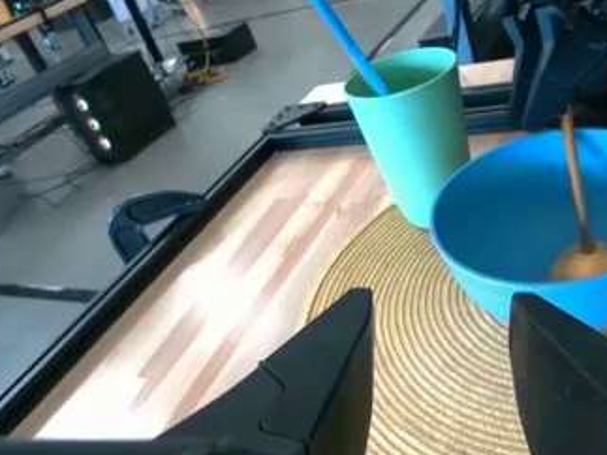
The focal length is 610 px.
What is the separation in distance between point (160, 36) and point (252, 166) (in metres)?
4.763

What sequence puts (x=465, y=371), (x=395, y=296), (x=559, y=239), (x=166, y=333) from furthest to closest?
1. (x=166, y=333)
2. (x=395, y=296)
3. (x=559, y=239)
4. (x=465, y=371)

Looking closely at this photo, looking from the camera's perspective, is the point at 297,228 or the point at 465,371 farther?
the point at 297,228

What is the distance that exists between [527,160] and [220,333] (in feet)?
0.844

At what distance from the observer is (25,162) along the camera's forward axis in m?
4.245

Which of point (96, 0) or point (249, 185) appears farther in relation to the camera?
point (96, 0)

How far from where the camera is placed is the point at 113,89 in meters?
3.617

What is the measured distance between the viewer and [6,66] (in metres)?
3.568

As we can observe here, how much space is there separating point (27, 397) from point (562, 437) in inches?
19.01

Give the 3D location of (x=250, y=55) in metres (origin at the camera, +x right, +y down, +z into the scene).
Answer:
(-0.395, -1.345, 4.852)

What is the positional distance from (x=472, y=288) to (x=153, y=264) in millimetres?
348

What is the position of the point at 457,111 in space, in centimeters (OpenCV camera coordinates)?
(11.0, -8.3, 42.4)

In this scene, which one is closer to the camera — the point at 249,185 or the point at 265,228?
the point at 265,228

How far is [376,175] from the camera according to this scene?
595 mm

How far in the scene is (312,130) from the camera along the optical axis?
70.1cm

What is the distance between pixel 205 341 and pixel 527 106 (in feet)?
0.944

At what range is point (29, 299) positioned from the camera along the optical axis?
2761 mm

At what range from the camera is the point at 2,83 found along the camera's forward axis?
11.982ft

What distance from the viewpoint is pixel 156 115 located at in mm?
3839

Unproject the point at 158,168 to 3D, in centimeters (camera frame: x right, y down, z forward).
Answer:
(-76.8, -32.3, 345.7)

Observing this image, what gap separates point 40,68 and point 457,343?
3808 millimetres

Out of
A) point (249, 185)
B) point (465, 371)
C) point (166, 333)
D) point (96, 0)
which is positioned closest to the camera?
point (465, 371)

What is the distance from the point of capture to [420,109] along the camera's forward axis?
0.407 meters
